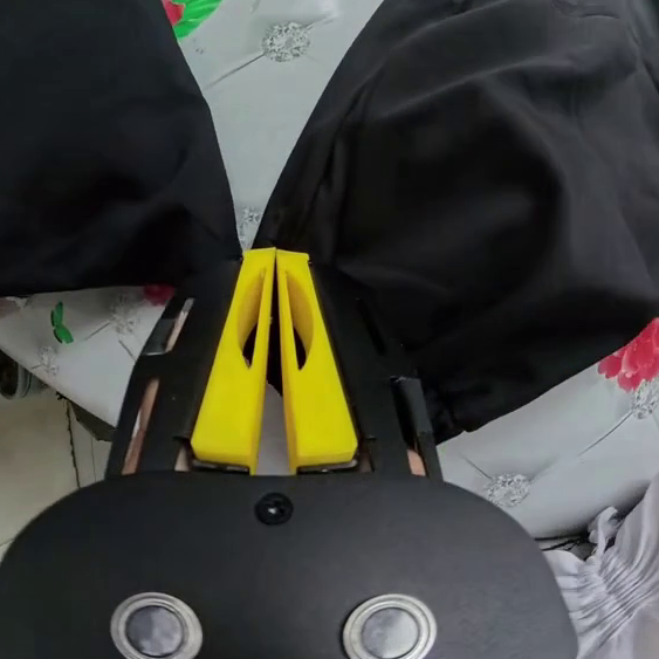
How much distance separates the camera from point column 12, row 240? about 4.3in
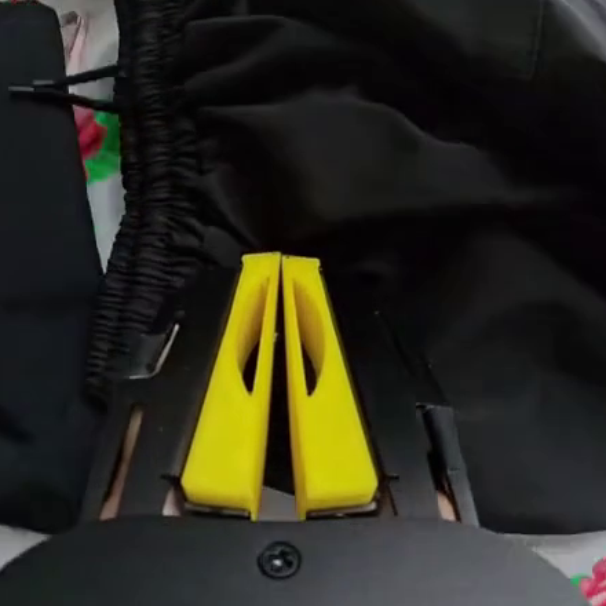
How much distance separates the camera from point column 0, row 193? about 4.8in
